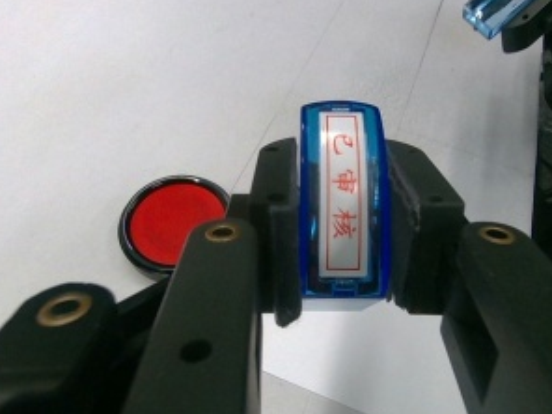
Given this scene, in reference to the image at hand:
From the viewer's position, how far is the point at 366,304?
0.351 ft

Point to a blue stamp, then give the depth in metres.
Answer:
(344,206), 0.099 metres

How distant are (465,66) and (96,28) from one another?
12.77 inches

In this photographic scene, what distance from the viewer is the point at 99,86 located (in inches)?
12.71

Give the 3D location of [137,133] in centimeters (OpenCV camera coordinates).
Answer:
(-9.8, -5.3, 29.9)

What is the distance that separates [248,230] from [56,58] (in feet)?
1.084

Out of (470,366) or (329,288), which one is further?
(329,288)

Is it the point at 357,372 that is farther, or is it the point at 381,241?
the point at 357,372

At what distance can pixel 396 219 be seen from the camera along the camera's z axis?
9.5 cm

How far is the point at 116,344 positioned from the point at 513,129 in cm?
34.0

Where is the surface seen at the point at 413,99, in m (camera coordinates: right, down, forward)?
(0.113, -0.088, 0.326)

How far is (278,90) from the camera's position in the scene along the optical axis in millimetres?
327

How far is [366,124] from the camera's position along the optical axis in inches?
4.12

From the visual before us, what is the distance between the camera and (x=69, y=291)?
67 millimetres

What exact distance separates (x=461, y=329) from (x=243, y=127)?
249 mm

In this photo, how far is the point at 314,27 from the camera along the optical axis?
0.374 m

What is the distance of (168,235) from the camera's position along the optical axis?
0.241 meters

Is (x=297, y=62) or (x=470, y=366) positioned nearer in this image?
(x=470, y=366)
